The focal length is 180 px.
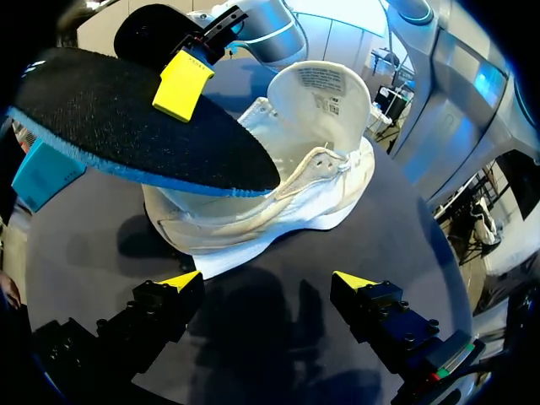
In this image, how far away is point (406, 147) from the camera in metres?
0.508

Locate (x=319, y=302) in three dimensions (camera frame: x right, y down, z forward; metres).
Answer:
(0.053, 0.100, 0.162)

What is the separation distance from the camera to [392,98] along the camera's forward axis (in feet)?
5.028

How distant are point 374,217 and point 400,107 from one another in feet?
7.872

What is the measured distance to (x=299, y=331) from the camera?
5.69 inches

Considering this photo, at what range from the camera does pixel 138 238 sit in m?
0.180

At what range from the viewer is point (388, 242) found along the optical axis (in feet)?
0.667

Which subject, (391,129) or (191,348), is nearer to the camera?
(191,348)

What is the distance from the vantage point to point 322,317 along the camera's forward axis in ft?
0.501

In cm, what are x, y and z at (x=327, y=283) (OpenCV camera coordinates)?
(6.4, 8.3, 17.3)

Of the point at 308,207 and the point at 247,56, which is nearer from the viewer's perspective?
the point at 308,207

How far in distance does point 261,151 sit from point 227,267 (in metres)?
0.114

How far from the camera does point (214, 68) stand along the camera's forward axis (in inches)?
22.37

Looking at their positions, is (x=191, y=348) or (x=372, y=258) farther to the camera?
(x=372, y=258)

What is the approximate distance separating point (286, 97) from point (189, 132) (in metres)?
0.089

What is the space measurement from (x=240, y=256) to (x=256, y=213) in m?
0.068

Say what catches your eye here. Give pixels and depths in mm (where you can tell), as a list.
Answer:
- shoe [279,190]: 116 mm
- insole [118,126]

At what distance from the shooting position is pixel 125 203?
0.665ft
